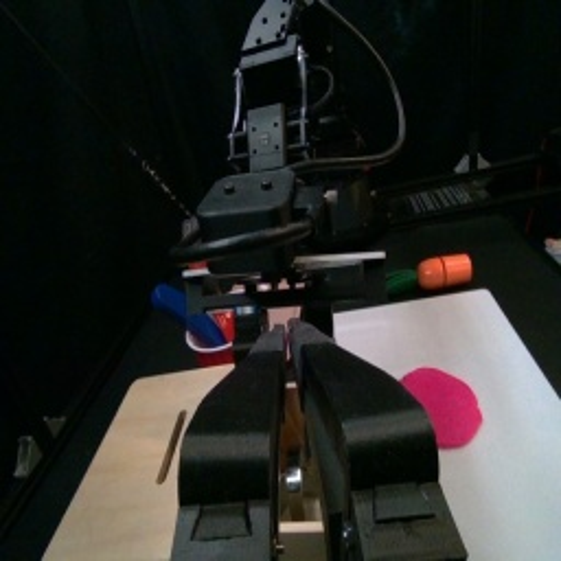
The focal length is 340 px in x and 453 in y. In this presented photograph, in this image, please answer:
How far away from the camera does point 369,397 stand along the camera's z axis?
0.082 metres

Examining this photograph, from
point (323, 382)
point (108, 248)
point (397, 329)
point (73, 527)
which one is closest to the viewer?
point (323, 382)

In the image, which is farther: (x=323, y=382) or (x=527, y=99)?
(x=527, y=99)

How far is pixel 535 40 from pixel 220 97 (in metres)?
0.796

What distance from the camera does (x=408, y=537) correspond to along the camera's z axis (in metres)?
0.065

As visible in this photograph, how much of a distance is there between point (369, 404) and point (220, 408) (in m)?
0.035

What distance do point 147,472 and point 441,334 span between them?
401mm

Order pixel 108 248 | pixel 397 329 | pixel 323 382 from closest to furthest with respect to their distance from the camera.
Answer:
pixel 323 382
pixel 397 329
pixel 108 248

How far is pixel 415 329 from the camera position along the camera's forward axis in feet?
1.659

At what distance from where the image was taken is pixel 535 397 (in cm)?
37.8

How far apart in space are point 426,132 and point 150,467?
0.902 meters

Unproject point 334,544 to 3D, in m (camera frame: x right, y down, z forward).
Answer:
(0.015, 0.057, 0.097)

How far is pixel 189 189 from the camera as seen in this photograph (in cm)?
100.0

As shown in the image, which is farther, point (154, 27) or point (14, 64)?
point (154, 27)

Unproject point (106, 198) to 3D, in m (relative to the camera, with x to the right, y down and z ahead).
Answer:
(-0.372, -0.133, 0.726)

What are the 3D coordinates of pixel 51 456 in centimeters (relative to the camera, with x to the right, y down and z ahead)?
(-33.8, 19.4, 49.9)

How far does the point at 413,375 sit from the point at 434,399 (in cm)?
3.9

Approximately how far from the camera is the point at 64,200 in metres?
0.622

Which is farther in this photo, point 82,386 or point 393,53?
point 393,53

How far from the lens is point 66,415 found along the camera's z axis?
557mm

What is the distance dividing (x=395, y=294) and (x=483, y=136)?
0.563m

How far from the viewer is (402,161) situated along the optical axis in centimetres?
93.9

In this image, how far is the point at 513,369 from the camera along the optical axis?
413mm
